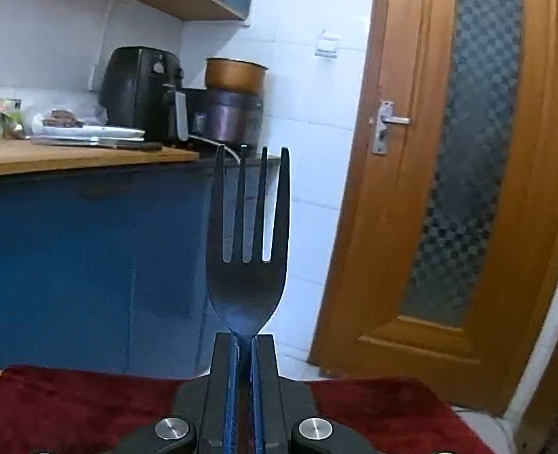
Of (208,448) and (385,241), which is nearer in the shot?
(208,448)

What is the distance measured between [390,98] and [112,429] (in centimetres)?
127.5

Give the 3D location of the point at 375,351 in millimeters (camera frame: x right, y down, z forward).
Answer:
(368, 463, 1494)

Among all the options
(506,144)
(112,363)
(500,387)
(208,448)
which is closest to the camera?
(208,448)

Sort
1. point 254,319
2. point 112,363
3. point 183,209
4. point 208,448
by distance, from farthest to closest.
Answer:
point 183,209, point 112,363, point 254,319, point 208,448

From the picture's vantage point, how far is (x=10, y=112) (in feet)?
3.02

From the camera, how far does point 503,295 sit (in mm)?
1346

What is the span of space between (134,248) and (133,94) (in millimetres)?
454

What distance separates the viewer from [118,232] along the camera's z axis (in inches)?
33.42

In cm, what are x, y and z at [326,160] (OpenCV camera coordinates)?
(17.6, -24.4, 152.7)

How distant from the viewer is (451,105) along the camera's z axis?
128.7cm

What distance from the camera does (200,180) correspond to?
1.11 metres

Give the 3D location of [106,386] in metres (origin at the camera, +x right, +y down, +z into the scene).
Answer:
(-0.189, 0.177, 0.412)

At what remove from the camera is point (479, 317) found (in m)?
1.39

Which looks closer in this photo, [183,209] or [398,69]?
[183,209]

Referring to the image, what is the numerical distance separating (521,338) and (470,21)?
3.766 feet

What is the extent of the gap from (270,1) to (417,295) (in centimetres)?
125.2

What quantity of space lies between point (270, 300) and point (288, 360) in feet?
5.42

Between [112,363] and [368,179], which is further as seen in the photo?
[368,179]

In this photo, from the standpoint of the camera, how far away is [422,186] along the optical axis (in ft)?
4.44

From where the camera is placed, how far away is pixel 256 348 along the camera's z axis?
4.35 inches

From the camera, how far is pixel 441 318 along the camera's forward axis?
56.33 inches

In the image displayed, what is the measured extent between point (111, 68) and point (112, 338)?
2.500 feet
